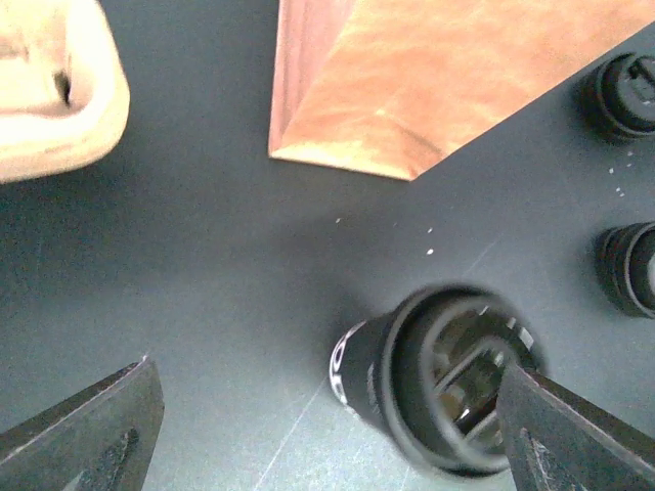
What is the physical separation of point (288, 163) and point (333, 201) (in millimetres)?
43

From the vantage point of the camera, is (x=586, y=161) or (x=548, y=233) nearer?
(x=548, y=233)

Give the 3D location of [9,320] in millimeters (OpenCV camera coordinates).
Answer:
(-179, 40, 222)

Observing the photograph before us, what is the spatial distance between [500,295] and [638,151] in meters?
0.262

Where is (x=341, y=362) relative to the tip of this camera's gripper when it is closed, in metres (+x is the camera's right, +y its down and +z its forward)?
(0.007, 0.038, 0.156)

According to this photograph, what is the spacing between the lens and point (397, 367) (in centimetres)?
17.7

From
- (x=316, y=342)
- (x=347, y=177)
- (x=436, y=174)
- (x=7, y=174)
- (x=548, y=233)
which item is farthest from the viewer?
(x=548, y=233)

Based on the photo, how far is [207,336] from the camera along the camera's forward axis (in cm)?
25.4

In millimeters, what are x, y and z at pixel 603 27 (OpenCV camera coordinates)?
(117, -94, 168)

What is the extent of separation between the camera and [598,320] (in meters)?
0.363

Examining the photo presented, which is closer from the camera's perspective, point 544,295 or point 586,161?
point 544,295

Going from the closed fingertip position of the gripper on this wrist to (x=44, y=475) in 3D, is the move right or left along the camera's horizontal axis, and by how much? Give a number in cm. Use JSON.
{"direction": "left", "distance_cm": 4.2}

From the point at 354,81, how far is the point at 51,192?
0.193 meters

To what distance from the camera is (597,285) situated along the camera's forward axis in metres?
0.371

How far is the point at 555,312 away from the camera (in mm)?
349

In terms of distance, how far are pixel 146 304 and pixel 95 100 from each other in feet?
0.392

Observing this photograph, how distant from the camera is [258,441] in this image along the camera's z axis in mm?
250

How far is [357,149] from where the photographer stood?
0.294m

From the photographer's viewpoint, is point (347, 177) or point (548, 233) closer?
point (347, 177)

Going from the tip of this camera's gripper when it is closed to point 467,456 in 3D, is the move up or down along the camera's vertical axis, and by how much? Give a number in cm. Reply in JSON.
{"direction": "down", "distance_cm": 5.0}

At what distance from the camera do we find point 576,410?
6.8cm

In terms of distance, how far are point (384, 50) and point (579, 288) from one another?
0.299 meters

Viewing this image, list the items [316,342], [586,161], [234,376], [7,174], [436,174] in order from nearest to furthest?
1. [7,174]
2. [234,376]
3. [316,342]
4. [436,174]
5. [586,161]

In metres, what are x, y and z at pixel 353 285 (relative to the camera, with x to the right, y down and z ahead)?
(0.018, 0.027, 0.293)

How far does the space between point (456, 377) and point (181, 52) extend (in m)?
0.280

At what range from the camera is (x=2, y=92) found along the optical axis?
0.706 feet

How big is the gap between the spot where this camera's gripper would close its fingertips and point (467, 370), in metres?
0.098
